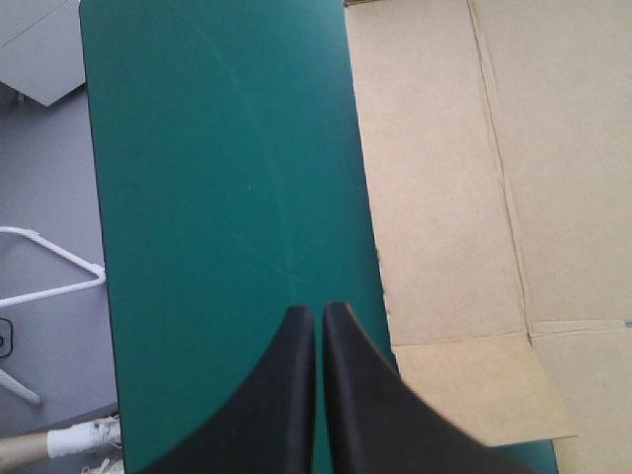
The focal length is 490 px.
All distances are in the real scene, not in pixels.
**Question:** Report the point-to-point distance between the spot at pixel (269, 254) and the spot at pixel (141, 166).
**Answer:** 189 mm

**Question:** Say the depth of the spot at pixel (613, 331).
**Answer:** 330 mm

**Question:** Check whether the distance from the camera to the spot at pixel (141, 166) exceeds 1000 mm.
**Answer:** No

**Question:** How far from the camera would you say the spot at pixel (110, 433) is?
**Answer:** 1363 mm

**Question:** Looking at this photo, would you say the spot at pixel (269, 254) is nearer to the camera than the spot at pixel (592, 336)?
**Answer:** No

